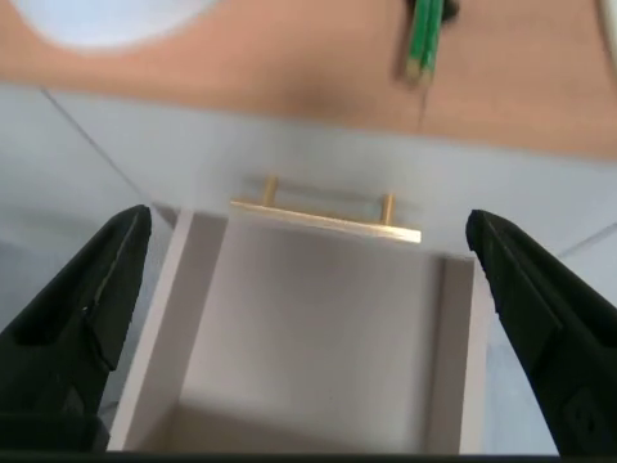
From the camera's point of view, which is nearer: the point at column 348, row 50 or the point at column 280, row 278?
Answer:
point at column 348, row 50
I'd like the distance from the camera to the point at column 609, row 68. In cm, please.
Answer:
23.0
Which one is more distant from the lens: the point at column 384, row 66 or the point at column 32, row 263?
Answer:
point at column 32, row 263
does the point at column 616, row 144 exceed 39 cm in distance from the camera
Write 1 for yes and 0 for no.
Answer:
0
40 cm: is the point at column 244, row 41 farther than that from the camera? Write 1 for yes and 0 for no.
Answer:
0
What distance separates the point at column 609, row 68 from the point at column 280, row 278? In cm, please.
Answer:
42.7
